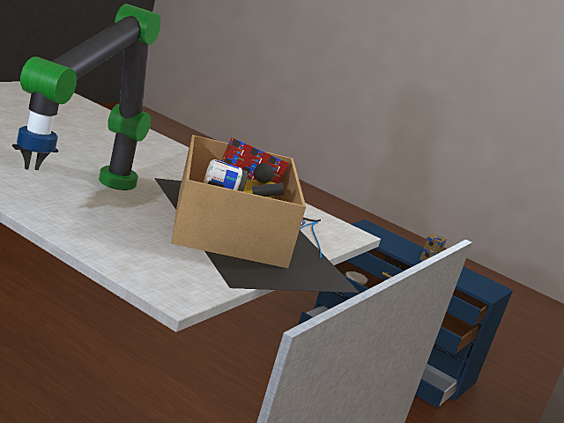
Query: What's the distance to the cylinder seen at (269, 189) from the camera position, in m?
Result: That's 2.03 metres.
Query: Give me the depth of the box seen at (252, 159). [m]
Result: 2.21 metres.
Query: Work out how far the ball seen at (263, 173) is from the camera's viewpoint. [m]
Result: I'd say 2.15 metres.
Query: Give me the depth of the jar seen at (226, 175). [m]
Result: It's 2.02 metres away.
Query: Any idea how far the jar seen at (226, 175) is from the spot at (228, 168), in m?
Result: It's about 0.02 metres.
